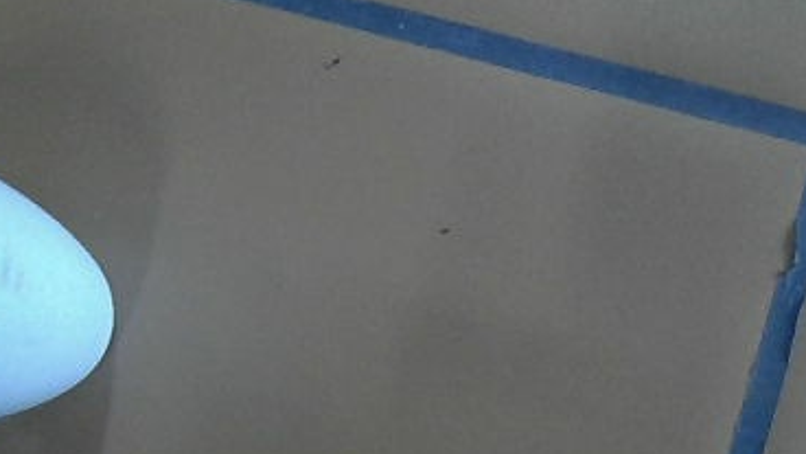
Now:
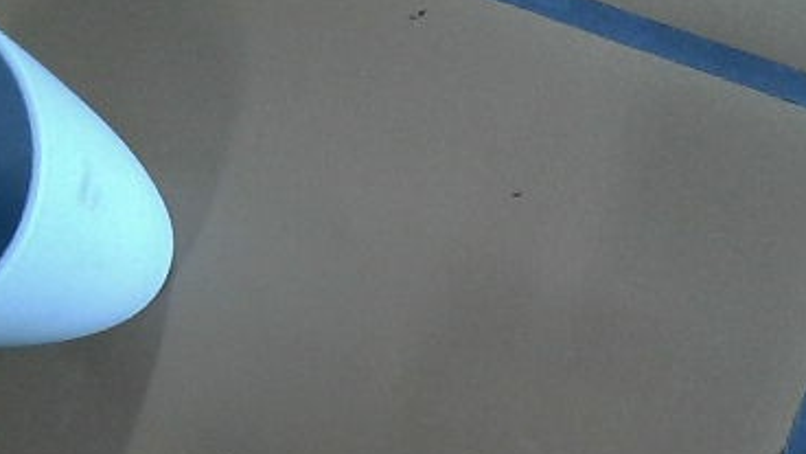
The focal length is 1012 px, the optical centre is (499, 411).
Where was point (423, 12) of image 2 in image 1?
[337, 60]
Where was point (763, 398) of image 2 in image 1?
[702, 409]
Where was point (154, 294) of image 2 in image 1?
[98, 360]
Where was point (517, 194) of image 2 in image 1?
[446, 231]
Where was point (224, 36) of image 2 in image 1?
[146, 101]
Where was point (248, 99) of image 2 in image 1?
[175, 161]
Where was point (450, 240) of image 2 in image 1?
[383, 281]
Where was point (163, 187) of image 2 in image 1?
[97, 255]
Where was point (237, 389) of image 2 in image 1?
[188, 446]
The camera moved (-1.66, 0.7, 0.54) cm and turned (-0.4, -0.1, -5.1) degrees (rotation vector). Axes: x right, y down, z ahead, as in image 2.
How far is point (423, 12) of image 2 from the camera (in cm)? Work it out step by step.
In image 1: (337, 60)
Lens distortion: small
With the camera's turn undone = (337, 60) rotated by (0.4, 0.1, 5.1) degrees = (371, 39)
Parallax in x = 371 − 423 = -52 px
Pixels from centre = 371 − 499 = -128 px
Depth = (focal length × move right − pixels from centre × move ahead) / parallax = (1012 × (-1.66) − (-128) × 0.54) / (-52) = (-1679.92 − (-69.12)) / (-52) = -1610.8 / (-52) = 31.0 cm
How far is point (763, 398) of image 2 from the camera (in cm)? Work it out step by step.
In image 1: (702, 409)
Lens distortion: small
With the camera's turn undone = (702, 409) rotated by (0.4, 0.1, 5.1) degrees = (704, 420)
Parallax in x = 704 − 763 = -59 px
Pixels from centre = 704 − 499 = 205 px
Depth = (focal length × move right − pixels from centre × move ahead) / parallax = (1012 × (-1.66) − 205 × 0.54) / (-59) = (-1679.92 − 110.7) / (-59) = -1790.62 / (-59) = 30.3 cm
